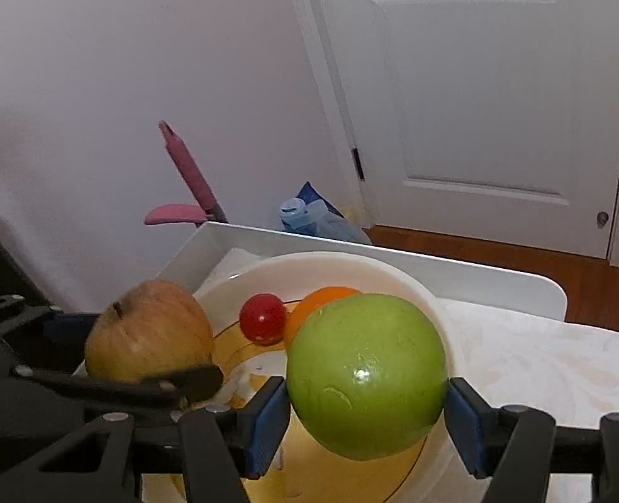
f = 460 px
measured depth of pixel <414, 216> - 57.2 inches
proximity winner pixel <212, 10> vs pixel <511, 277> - pixel <511, 277>
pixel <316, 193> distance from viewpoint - 52.7 inches
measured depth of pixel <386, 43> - 42.9 inches
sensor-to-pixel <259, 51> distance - 41.5 inches
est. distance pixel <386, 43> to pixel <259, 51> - 12.4 inches
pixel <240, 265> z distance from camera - 14.2 inches
